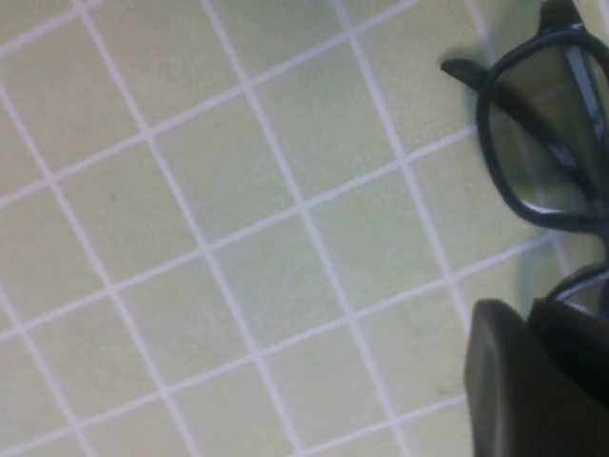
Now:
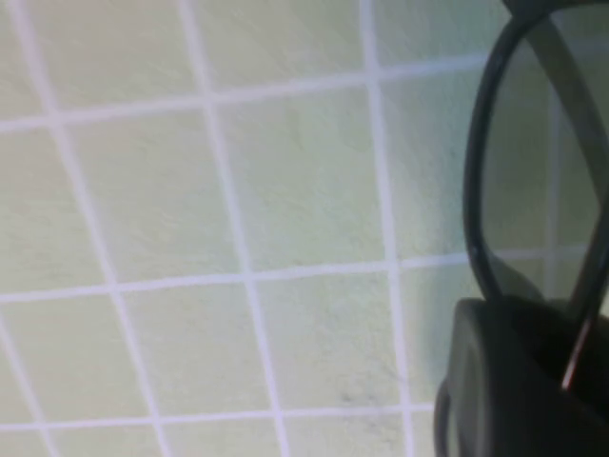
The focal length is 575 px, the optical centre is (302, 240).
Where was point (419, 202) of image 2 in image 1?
[455, 229]
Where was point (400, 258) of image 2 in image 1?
[453, 271]
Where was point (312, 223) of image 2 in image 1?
[386, 265]
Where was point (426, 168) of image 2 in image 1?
[453, 205]
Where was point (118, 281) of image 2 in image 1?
[257, 348]
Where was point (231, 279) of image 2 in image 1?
[338, 322]
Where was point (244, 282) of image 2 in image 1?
[348, 322]
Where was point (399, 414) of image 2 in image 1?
hidden
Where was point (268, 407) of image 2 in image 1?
[385, 418]
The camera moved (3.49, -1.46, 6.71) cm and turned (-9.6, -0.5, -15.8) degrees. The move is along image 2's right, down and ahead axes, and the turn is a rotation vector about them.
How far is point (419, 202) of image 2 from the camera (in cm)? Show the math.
Match in image 1: (455, 229)
Lens distortion: small
Corrected for the turn = (455, 229) rotated by (9.6, 0.5, 15.8) degrees = (473, 176)
Parallax in x = 473 - 419 = 54 px
Pixels from centre = 473 - 302 = 171 px
Depth = (focal length * move right - pixels from centre * move ahead) / parallax = (575 * 3.49 - 171 * 6.71) / 54 = (2006.75 - 1147.41) / 54 = 859.34 / 54 = 15.9 cm
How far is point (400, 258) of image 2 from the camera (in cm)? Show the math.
Match in image 1: (453, 271)
Lens distortion: small
Corrected for the turn = (453, 271) rotated by (9.6, 0.5, 15.8) degrees = (457, 216)
Parallax in x = 457 - 400 = 57 px
Pixels from centre = 457 - 302 = 155 px
Depth = (focal length * move right - pixels from centre * move ahead) / parallax = (575 * 3.49 - 155 * 6.71) / 57 = (2006.75 - 1040.05) / 57 = 966.7 / 57 = 17.0 cm
